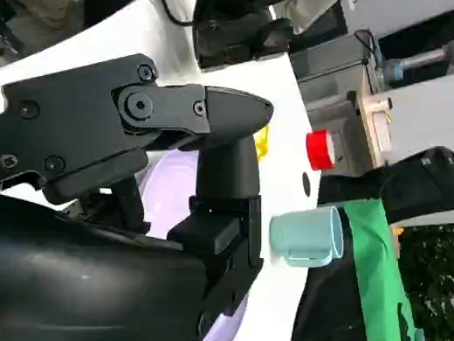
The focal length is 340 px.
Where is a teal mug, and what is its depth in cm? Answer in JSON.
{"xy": [307, 237], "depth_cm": 48.8}
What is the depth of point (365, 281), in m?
0.953
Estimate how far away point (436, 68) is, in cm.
175.3
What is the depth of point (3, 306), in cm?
5.0
